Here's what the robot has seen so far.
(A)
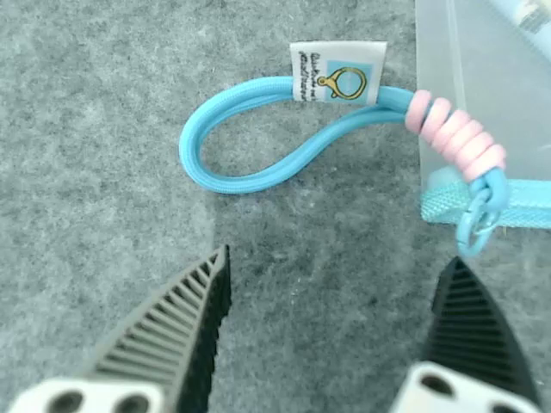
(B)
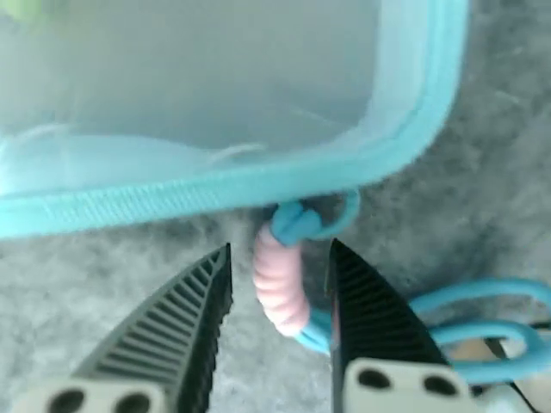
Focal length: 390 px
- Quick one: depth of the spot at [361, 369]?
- 7.1 cm
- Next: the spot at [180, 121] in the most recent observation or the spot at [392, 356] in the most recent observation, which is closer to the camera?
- the spot at [392, 356] in the most recent observation
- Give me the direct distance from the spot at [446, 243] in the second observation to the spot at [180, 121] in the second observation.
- 11.0 cm
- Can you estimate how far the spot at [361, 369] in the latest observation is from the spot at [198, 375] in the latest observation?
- 3.6 cm
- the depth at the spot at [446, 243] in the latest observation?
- 15.4 cm
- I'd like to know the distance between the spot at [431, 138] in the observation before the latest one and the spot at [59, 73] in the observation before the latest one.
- 13.2 cm
